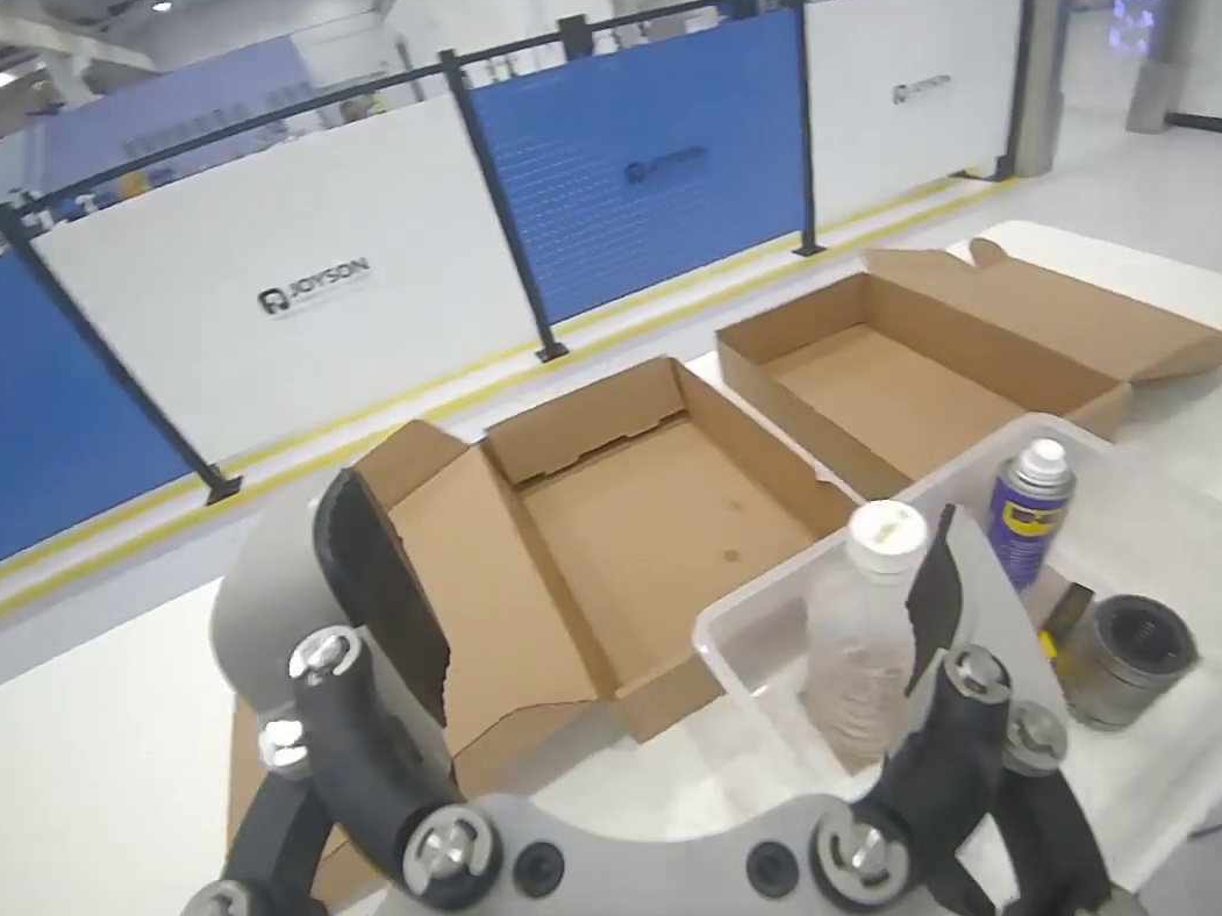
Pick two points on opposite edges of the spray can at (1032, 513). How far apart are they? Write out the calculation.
True size ≈ 4.3 cm
Edges: (993, 495), (1059, 525)
Apparent size = sqrt((1059 - 993)^2 + (525 - 495)^2) = 72 px
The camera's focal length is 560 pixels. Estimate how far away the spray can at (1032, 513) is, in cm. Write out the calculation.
Distance = focal length * true size / apparent size = 560 * 4.3 / 72 = 33.4 cm
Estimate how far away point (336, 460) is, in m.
2.126
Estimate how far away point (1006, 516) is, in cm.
35.6
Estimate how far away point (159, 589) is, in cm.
178.1
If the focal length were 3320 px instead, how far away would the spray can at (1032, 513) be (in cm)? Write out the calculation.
Distance = focal length * true size / apparent size = 3320 * 4.3 / 72 = 198.3 cm
